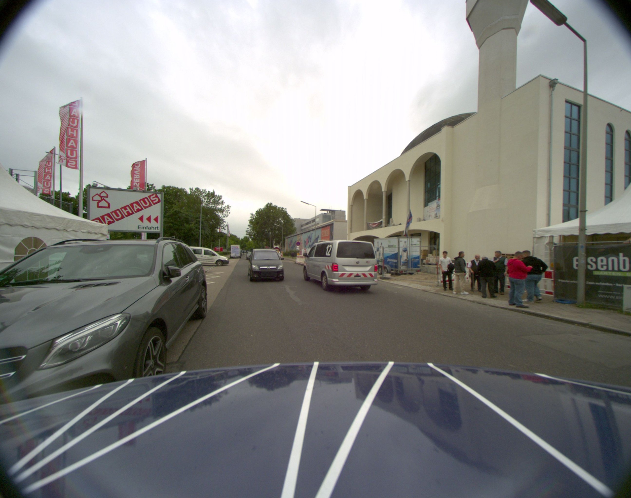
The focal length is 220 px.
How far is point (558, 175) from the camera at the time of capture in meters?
13.1

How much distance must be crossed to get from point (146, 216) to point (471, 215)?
2278 cm

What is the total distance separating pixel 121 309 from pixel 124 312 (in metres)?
0.12

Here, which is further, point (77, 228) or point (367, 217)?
point (367, 217)

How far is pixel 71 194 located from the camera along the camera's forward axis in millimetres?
70616

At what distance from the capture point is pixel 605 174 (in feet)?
48.3

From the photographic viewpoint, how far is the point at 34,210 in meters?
6.21

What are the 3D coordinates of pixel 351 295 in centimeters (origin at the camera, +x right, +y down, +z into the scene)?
(133, 167, 837)

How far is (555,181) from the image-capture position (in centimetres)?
1301

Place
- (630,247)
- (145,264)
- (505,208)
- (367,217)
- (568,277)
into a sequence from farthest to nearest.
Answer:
(367,217) → (505,208) → (568,277) → (630,247) → (145,264)

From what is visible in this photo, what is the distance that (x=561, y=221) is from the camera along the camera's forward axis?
13209mm

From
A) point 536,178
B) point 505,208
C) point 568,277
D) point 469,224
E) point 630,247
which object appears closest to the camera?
point 630,247

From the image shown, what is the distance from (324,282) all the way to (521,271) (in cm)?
613

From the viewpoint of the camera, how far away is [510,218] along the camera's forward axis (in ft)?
45.5

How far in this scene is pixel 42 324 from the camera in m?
1.77

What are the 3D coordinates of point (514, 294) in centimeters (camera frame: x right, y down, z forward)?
(624, 136, 701)

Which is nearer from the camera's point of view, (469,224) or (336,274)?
(336,274)

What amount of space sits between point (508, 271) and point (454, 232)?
11751 mm

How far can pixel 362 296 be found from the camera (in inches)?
324

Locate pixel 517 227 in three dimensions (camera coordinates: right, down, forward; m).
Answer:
(12.22, -1.47, 13.45)

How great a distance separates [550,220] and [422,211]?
419 inches

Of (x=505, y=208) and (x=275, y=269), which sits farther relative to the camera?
(x=505, y=208)

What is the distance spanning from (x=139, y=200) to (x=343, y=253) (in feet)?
52.5
